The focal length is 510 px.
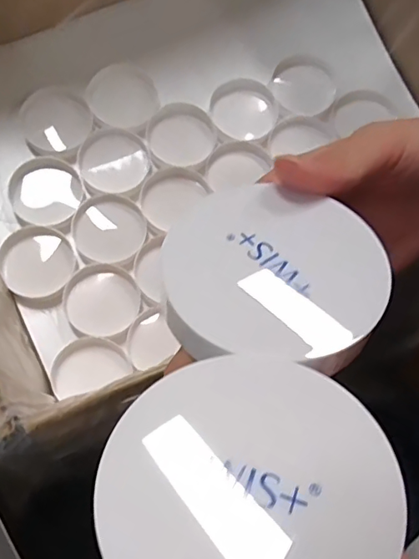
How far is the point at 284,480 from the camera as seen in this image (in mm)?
125

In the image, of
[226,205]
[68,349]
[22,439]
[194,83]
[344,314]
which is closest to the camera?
[344,314]

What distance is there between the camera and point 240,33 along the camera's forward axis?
0.645 m

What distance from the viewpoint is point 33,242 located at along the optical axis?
0.534 meters

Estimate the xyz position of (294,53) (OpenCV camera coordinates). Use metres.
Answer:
(0.099, -0.267, 0.647)

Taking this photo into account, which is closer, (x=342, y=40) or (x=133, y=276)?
(x=133, y=276)

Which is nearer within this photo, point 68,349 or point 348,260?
point 348,260

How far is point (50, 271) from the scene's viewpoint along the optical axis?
0.528 metres

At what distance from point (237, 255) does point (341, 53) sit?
550 millimetres

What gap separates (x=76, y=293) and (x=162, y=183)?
0.159 metres

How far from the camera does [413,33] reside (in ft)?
2.050

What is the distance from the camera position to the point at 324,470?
0.413 feet

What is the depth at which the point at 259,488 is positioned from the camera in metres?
0.124

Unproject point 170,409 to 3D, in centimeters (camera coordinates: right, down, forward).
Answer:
(-1.1, 3.7, 14.0)

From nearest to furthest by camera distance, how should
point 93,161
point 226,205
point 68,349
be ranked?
point 226,205 < point 68,349 < point 93,161

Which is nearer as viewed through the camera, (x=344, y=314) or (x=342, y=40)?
(x=344, y=314)

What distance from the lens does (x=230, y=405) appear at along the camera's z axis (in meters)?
0.140

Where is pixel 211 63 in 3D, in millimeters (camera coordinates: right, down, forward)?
(1, -257, 644)

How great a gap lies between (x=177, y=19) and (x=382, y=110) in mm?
267

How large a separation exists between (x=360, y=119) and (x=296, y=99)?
0.090m

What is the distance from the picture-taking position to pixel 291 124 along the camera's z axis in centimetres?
61.1

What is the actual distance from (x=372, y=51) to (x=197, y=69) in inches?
8.28
